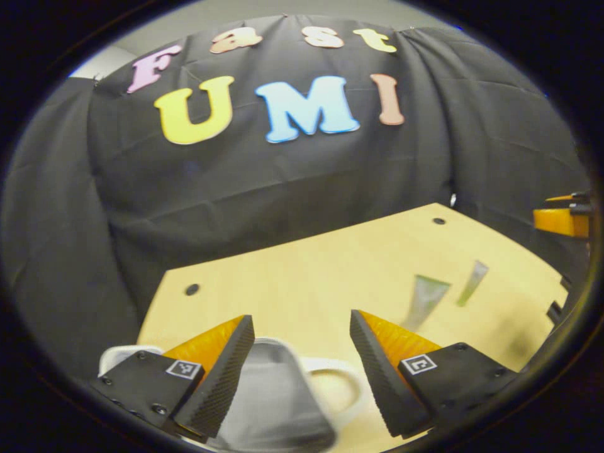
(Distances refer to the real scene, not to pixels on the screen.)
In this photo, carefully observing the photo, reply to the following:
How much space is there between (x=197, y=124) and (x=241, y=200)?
1.446 feet

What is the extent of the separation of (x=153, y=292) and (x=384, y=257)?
1.264m

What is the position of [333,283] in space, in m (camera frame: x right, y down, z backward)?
(0.086, 0.173, -0.516)

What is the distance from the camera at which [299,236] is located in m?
0.958

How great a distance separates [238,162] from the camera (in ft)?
2.547

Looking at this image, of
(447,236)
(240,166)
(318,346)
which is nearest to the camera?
(318,346)

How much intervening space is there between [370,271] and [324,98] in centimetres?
81.1

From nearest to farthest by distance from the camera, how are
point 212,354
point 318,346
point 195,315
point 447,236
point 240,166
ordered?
1. point 212,354
2. point 318,346
3. point 195,315
4. point 447,236
5. point 240,166

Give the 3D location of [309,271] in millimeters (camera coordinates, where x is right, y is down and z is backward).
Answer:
(22, 151, -582)

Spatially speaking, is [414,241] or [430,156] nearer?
[414,241]

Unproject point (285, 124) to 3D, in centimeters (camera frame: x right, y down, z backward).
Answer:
(-6.8, -48.8, -74.5)

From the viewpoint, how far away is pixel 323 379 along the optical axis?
268mm

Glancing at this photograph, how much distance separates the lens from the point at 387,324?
10.9 cm

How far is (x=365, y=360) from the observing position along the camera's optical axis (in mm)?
90

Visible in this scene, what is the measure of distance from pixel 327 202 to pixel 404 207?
1.475 ft

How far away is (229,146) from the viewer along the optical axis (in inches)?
29.19

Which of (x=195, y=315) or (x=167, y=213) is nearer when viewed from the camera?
(x=195, y=315)

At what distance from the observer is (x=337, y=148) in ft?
2.687

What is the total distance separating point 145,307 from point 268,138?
1282mm

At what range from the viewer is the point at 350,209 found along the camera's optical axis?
948mm

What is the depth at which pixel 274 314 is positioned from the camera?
17.35 inches

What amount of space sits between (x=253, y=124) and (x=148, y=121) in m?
0.519

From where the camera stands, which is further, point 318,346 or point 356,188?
point 356,188
